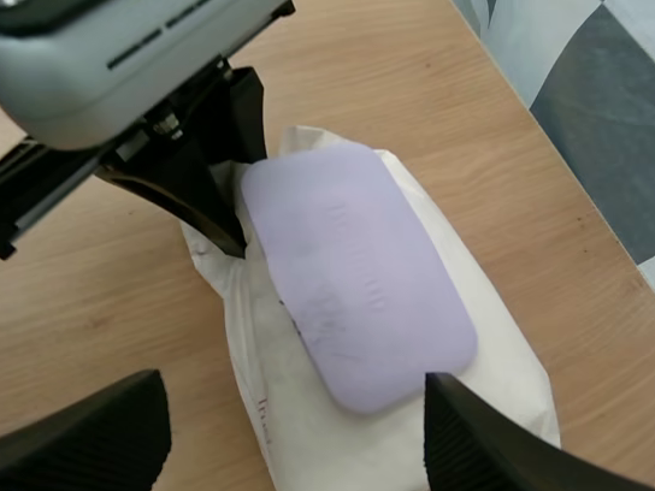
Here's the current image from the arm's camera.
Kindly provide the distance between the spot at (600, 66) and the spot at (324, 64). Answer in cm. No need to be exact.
Around 19 centimetres, point to point.

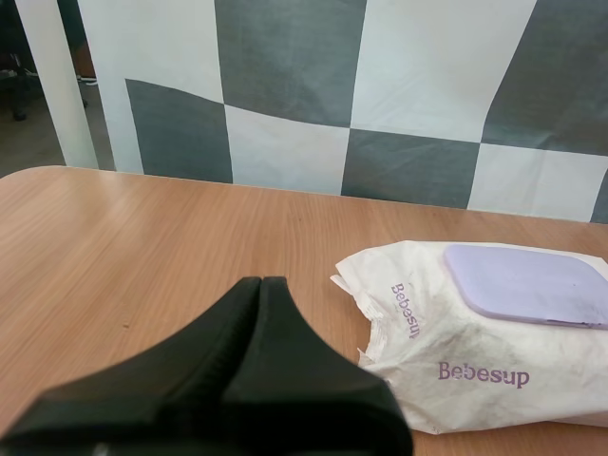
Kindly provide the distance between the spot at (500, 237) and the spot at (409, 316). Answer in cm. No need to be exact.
Around 23 centimetres, point to point.

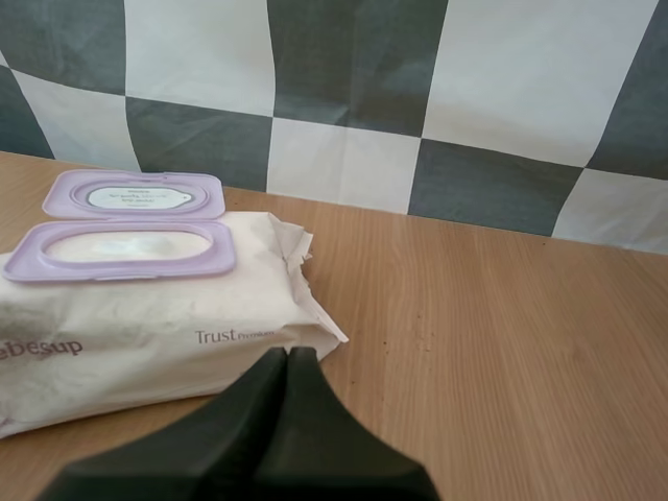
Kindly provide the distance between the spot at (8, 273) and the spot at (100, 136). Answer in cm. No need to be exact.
Around 31 centimetres, point to point.

